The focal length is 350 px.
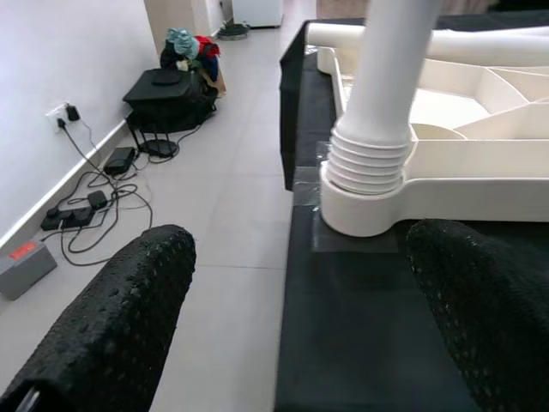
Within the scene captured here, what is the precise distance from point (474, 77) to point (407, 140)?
29.4 cm

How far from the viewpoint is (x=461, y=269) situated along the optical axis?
0.07 metres

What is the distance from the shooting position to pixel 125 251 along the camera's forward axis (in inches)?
3.13

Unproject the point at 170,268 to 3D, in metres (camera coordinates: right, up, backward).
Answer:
(-0.025, -0.015, -0.082)

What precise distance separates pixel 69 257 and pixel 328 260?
1.26 meters

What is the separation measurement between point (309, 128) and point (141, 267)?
326 millimetres

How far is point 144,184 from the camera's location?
1516 millimetres

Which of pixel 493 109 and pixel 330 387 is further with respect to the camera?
pixel 493 109

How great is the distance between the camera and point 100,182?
154.6 cm

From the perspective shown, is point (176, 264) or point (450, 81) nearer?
point (176, 264)

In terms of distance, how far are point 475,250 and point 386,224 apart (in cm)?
15.6

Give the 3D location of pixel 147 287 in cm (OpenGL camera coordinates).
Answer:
(-2.6, -1.7, -7.1)

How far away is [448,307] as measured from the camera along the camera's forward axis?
82 millimetres

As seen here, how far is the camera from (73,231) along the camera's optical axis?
1320mm

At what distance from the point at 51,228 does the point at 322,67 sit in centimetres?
127.7

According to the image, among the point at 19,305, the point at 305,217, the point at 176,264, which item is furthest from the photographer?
the point at 19,305

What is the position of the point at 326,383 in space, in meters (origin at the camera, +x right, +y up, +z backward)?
(0.023, -0.084, -0.162)

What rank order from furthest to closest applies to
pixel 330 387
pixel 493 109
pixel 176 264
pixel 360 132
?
pixel 493 109, pixel 360 132, pixel 330 387, pixel 176 264

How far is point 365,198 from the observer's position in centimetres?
21.3

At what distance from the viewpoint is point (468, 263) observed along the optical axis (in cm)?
7.4

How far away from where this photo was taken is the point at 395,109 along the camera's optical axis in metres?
0.19

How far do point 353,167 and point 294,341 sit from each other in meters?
0.10
